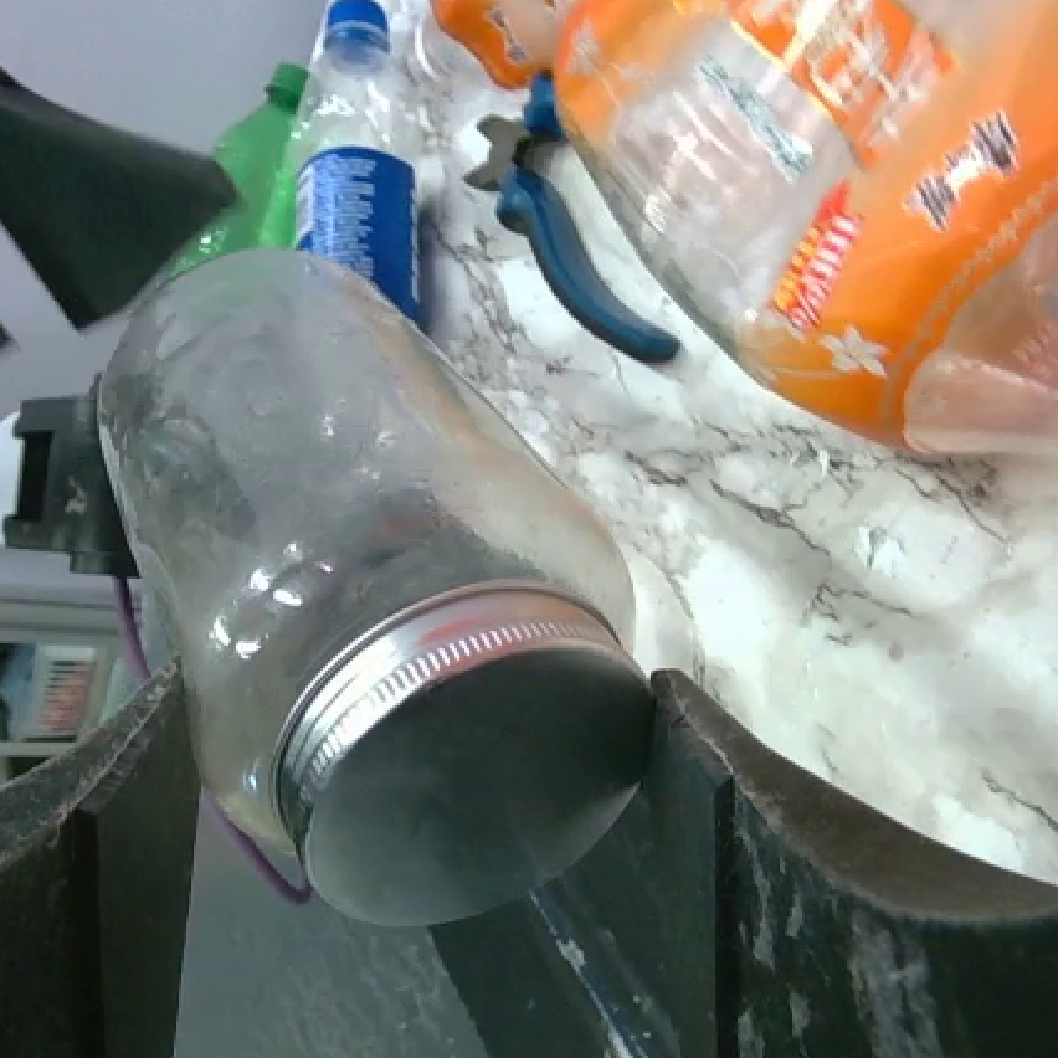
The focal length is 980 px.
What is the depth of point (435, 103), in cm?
45.7
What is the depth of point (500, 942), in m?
0.351
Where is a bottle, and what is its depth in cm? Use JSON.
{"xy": [401, 609], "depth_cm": 12.4}
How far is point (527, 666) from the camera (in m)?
0.120
